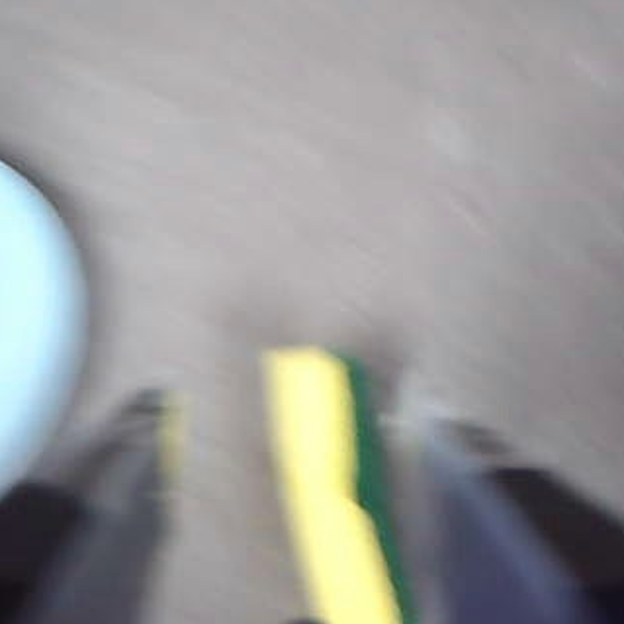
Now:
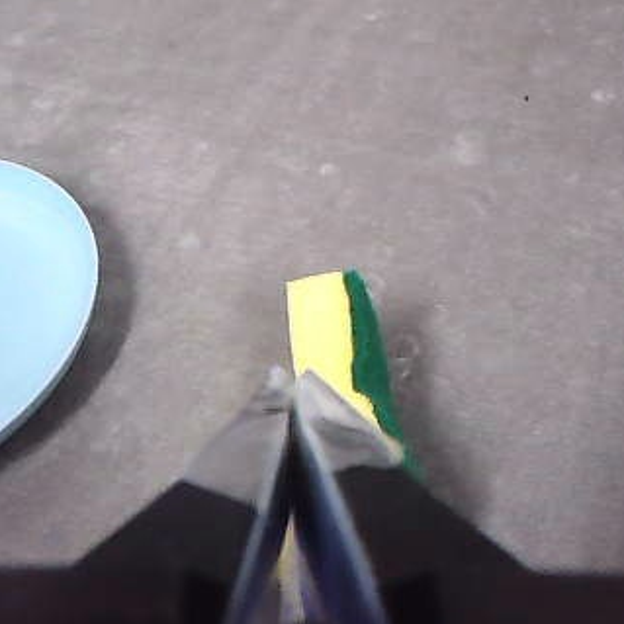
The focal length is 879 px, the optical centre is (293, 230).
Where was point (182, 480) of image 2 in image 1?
on the gripper
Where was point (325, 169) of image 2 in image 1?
[304, 150]
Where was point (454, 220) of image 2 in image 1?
[438, 225]
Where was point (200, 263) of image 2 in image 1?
[170, 264]
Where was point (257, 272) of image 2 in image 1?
[231, 279]
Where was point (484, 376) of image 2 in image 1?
[459, 416]
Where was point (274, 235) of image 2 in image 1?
[249, 233]
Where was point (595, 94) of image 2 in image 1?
[593, 70]
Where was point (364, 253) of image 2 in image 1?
[344, 262]
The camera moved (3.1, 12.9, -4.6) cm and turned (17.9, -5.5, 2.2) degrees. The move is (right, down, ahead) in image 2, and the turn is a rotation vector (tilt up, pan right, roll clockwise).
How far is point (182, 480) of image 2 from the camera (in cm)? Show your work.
In image 1: it moves with the camera, so can't triangulate
Depth by eye ≈ 9.6 cm
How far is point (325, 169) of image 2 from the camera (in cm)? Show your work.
In image 1: (304, 150)
Lens distortion: small
With the camera's turn undone = (304, 150) rotated by (-17.9, 5.5, -2.2) degrees = (393, 427)
Disparity in y = 427 - 169 = 258 px
Pixels from centre = 427 - 230 = 197 px
Depth = (focal length × move down - pixels from centre × move ahead) / disparity = (879 × 12.9 - 197 × (-4.6)) / 258 = (11339.1 - (-906.2)) / 258 = 12245.3 / 258 = 47.5 cm
